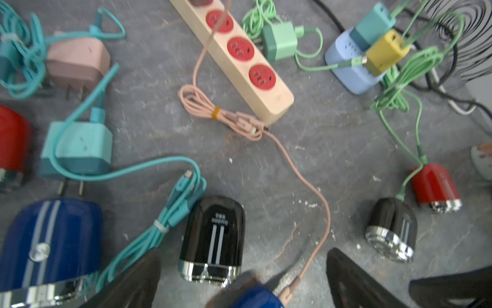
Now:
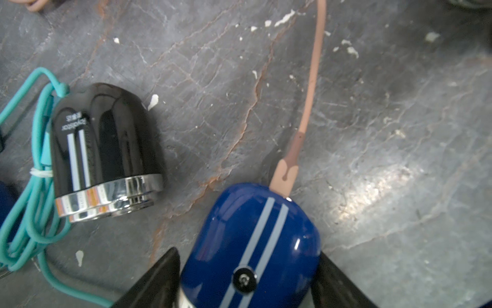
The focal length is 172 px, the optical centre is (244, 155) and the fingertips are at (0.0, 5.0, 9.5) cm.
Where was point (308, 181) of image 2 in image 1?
[304, 295]
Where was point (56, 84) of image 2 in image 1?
[200, 177]
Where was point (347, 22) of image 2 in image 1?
[334, 222]
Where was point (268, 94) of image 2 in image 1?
[297, 238]
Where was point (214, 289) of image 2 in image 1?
out of view
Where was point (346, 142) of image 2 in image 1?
[323, 280]
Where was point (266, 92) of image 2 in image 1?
[297, 236]
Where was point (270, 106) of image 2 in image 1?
[297, 245]
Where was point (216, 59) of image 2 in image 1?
[279, 205]
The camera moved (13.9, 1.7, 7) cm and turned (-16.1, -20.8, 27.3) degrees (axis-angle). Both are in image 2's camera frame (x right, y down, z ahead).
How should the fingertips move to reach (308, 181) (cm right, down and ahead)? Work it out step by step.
In image 1: (304, 295)
Lens distortion: small
Corrected for the turn = (304, 295) rotated by (16.1, 20.8, -27.3) degrees = (427, 195)
Disparity in x = 427 - 308 = 119 px
Pixels from centre = 427 - 244 = 183 px
Depth = (focal length * move right - pixels from centre * move ahead) / disparity = (172 * 13.9 - 183 * 7) / 119 = (2390.8 - 1281) / 119 = 1109.8 / 119 = 9.3 cm
Right of the camera = (x - centre x) * depth / focal length = (308 - 244) * 9.3 / 172 = 3.5 cm
Down from the camera = (y - centre y) * depth / focal length = (181 - 155) * 9.3 / 172 = 1.4 cm
Offset = (right, down, depth) - fingertips = (3.5, 1.4, 9.3) - (0.0, 5.0, 9.5) = (3.5, -3.6, -0.2) cm
If I closed now, would that point be between the fingertips? no
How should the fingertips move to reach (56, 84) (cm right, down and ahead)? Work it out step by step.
In image 1: (200, 177)
Lens distortion: small
Corrected for the turn = (200, 177) rotated by (16.1, 20.8, -27.3) degrees = (265, 132)
Disparity in x = 265 - 56 = 209 px
Pixels from centre = 265 - 244 = 21 px
Depth = (focal length * move right - pixels from centre * move ahead) / disparity = (172 * 13.9 - 21 * 7) / 209 = (2390.8 - 147) / 209 = 2243.8 / 209 = 10.7 cm
Right of the camera ≈ -11.7 cm
Down from the camera ≈ -4.2 cm
Offset = (right, down, depth) - fingertips = (-11.7, -4.2, 10.7) - (0.0, 5.0, 9.5) = (-11.7, -9.2, 1.2) cm
If I closed now, would that point be between the fingertips? no
